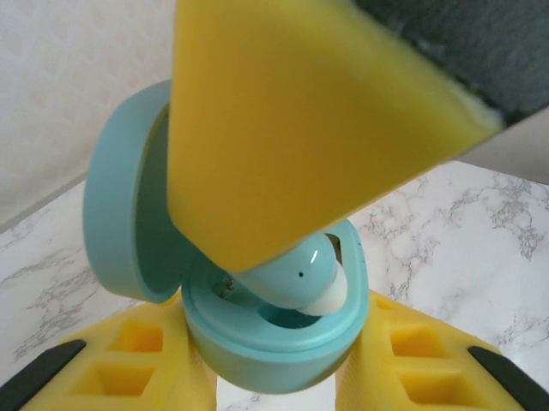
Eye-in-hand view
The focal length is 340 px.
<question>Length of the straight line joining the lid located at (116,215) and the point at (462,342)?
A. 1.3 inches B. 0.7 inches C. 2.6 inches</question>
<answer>C</answer>
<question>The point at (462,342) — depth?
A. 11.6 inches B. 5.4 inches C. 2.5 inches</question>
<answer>C</answer>
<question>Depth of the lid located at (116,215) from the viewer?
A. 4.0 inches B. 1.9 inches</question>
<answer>B</answer>
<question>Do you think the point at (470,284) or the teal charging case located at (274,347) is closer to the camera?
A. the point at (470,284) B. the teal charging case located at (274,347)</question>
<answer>B</answer>
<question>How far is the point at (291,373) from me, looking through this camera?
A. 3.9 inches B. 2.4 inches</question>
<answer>B</answer>
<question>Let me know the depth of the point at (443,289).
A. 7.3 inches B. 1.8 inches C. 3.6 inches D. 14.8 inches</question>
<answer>D</answer>
